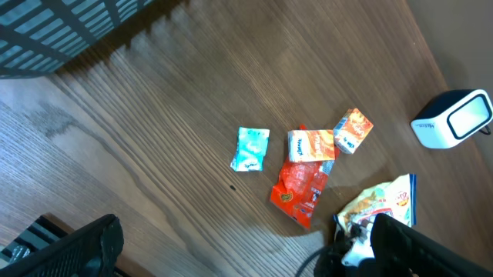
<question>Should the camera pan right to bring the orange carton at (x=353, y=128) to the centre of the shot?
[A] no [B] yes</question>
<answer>B</answer>
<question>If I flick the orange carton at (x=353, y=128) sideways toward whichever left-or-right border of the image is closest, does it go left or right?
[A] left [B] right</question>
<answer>B</answer>
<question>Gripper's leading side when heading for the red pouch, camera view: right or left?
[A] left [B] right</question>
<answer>B</answer>
